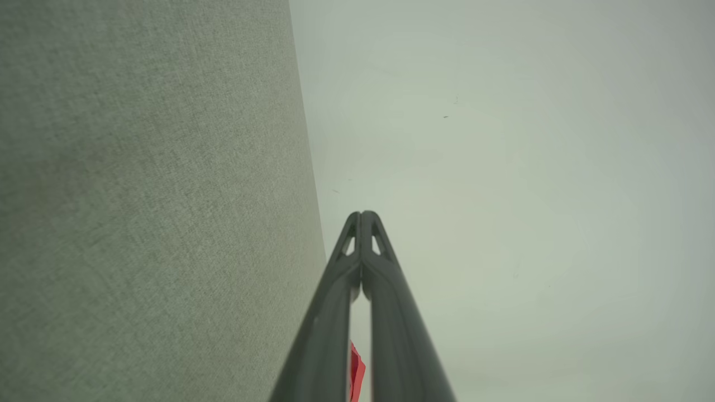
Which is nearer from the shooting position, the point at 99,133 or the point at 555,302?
the point at 99,133

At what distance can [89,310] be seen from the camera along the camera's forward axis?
12.3 centimetres

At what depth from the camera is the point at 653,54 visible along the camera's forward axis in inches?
16.19

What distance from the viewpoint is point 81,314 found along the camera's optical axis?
119 millimetres

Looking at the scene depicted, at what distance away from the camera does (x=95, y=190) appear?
4.93 inches

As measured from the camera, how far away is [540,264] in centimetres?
60.4

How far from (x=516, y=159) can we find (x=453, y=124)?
0.464ft

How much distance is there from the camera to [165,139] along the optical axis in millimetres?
165

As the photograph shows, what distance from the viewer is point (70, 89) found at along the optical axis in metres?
0.11

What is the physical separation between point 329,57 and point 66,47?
0.43 m

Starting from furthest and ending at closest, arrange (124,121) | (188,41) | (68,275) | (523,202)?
(523,202) → (188,41) → (124,121) → (68,275)

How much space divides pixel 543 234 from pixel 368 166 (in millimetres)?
404

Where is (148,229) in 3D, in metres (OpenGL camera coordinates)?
(-0.124, -0.010, -0.154)

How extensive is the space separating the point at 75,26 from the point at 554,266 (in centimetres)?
78.3

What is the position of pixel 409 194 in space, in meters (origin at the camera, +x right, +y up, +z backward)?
(0.103, 0.038, -0.560)

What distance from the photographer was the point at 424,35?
0.45m

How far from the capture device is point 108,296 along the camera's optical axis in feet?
0.43

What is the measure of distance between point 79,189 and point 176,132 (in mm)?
68

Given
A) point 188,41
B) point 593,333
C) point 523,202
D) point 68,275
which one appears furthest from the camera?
point 593,333

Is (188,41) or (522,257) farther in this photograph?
(522,257)

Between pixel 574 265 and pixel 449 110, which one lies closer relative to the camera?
pixel 449 110

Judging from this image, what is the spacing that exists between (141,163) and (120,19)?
0.251 feet

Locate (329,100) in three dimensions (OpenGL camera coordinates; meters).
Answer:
(-0.056, 0.208, -0.500)
